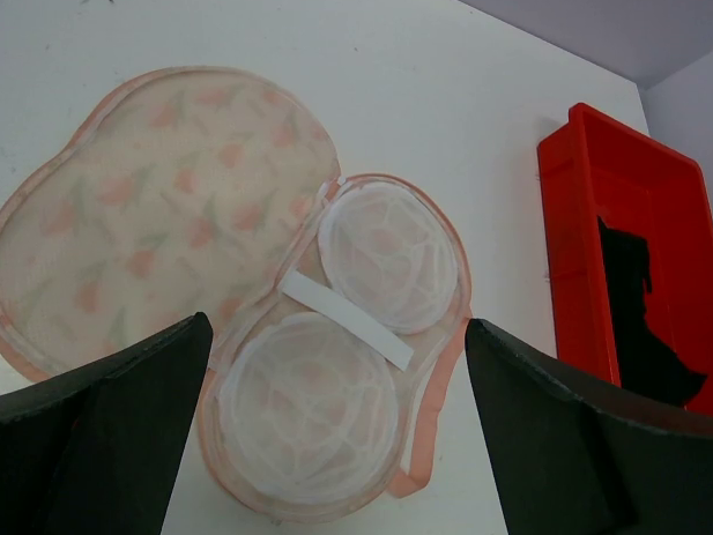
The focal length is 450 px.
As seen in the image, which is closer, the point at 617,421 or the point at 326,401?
the point at 617,421

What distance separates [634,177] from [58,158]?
74.3 centimetres

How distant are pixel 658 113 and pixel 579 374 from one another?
3.171 ft

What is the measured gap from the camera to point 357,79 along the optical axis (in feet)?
1.637

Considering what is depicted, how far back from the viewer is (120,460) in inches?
3.69

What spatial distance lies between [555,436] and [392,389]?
0.324m

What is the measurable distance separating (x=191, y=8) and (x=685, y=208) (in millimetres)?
712

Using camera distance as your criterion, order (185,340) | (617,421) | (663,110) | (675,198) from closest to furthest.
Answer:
1. (617,421)
2. (185,340)
3. (675,198)
4. (663,110)

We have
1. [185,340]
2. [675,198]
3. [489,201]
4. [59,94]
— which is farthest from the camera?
[675,198]

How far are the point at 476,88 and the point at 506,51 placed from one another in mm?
113

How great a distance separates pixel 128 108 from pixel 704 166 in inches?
34.75

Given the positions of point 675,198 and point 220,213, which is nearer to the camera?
point 220,213

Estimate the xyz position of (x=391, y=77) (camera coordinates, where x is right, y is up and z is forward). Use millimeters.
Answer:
(40, 219, 525)

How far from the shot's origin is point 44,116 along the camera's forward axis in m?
0.335

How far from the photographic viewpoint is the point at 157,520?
11.1 cm

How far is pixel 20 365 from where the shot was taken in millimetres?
289

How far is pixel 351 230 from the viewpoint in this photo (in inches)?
17.11

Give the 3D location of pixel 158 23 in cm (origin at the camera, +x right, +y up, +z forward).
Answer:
(-17.7, 21.8, 40.1)

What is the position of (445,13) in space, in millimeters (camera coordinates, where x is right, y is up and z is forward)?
(120, 342, 607)

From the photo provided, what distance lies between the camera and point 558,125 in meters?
0.666

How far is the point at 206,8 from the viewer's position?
0.429 meters

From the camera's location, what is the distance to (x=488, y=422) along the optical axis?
0.126 m

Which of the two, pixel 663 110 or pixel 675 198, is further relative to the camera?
pixel 663 110
